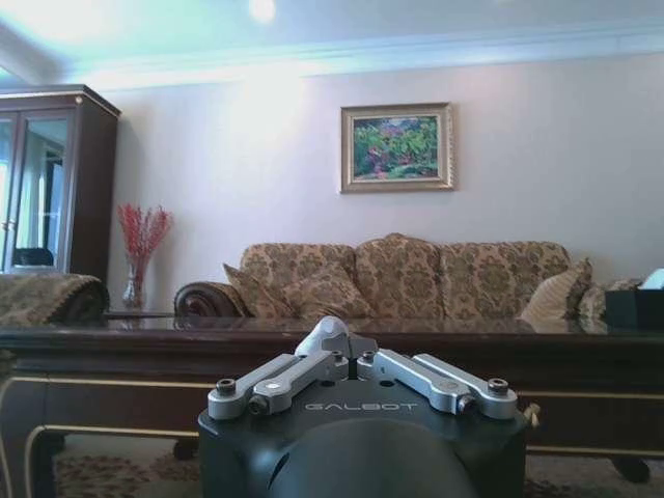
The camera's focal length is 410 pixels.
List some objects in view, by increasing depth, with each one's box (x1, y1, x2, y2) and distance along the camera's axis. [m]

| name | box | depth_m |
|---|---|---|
| dark wooden side table | [0, 319, 664, 498] | 0.692 |
| black tissue box | [605, 289, 664, 331] | 0.892 |
| patterned cushion | [0, 274, 108, 327] | 1.497 |
| patterned cushion | [579, 279, 642, 321] | 1.817 |
| striped beige pillow | [520, 258, 592, 322] | 1.969 |
| patterned cushion | [224, 265, 295, 319] | 2.134 |
| patterned cushion | [283, 264, 375, 319] | 2.345 |
| patterned cushion | [440, 242, 570, 320] | 2.405 |
| brown floral sofa | [174, 233, 638, 321] | 2.508 |
| patterned cushion | [356, 234, 444, 319] | 2.513 |
| patterned cushion | [241, 243, 355, 288] | 2.608 |
| clear glass vase | [122, 256, 147, 310] | 2.833 |
| dark wooden cabinet | [0, 85, 119, 281] | 2.856 |
| gold framed painting | [341, 103, 455, 193] | 2.936 |
| red dried flowers | [117, 203, 173, 260] | 2.941 |

